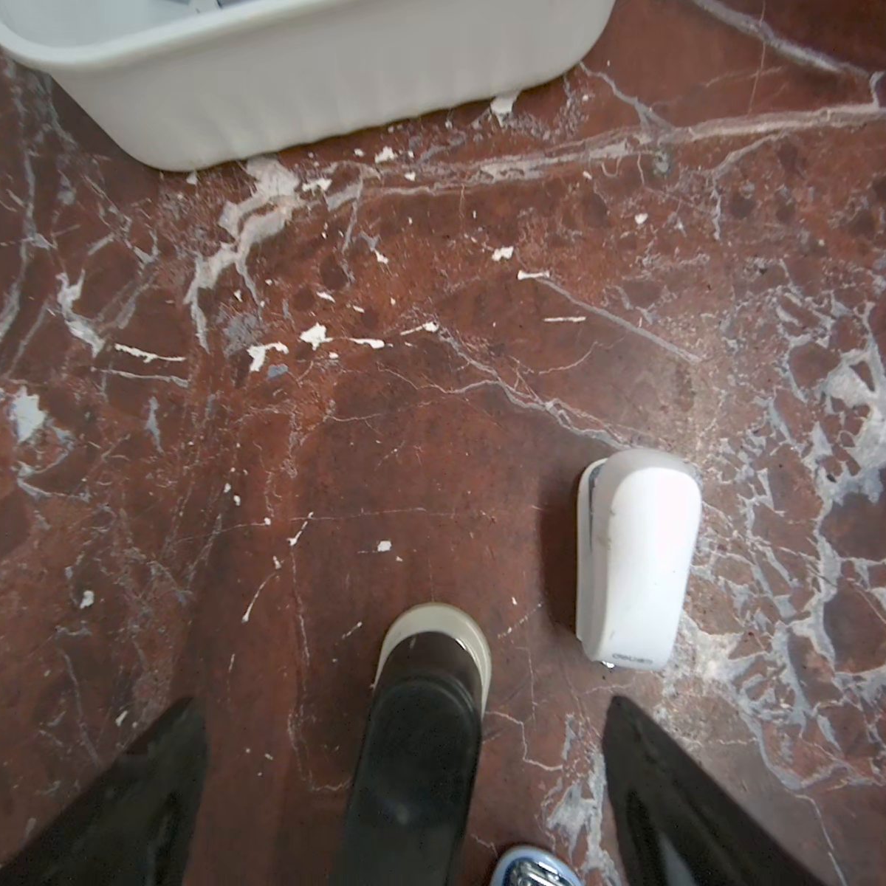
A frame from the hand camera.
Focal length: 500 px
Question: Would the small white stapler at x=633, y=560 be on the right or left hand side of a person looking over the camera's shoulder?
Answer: right

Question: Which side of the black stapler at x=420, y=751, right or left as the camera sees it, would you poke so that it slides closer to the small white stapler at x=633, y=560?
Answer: left

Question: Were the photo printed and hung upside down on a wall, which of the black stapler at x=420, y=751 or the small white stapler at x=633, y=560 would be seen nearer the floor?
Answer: the small white stapler

